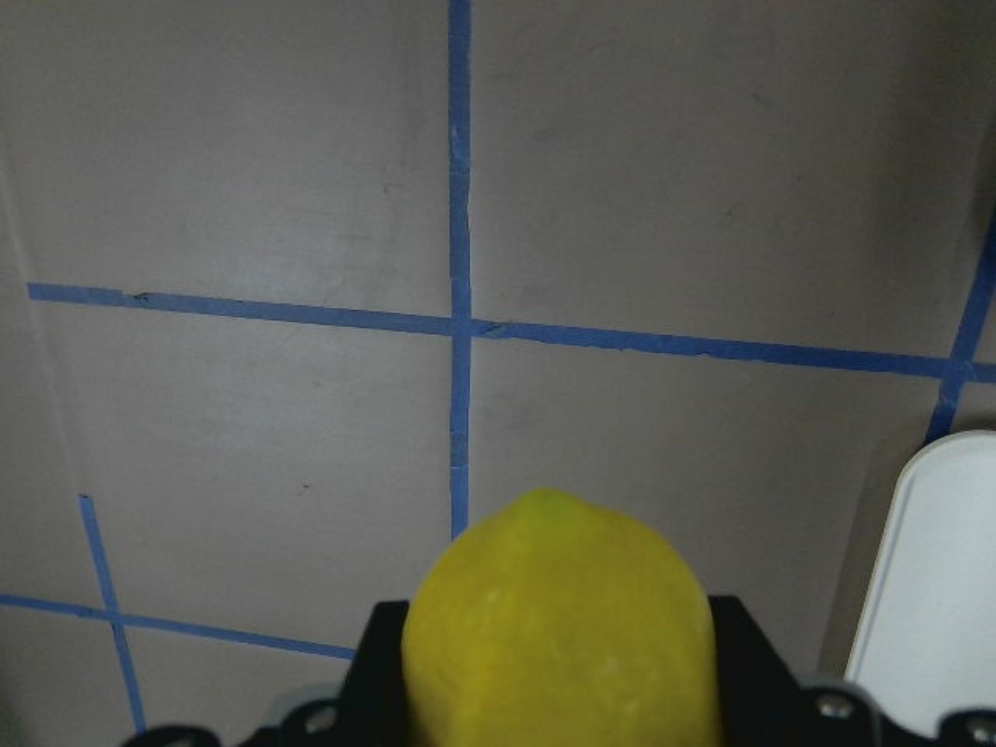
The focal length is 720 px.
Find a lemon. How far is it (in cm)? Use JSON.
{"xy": [557, 626], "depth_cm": 11.3}
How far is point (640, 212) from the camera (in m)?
0.331
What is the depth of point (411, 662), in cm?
12.5
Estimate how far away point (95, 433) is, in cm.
43.7
